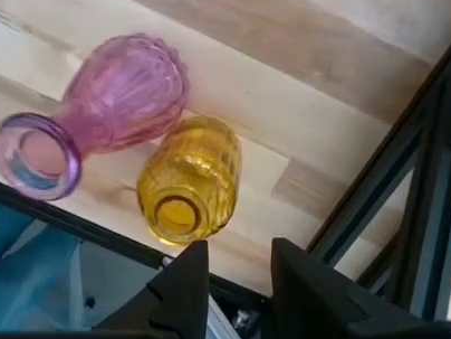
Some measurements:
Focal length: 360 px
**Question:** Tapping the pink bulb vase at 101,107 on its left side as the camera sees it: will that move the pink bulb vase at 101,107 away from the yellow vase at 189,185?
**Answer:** No

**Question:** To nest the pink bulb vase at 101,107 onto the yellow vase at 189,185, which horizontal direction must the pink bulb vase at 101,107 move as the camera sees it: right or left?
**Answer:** Right

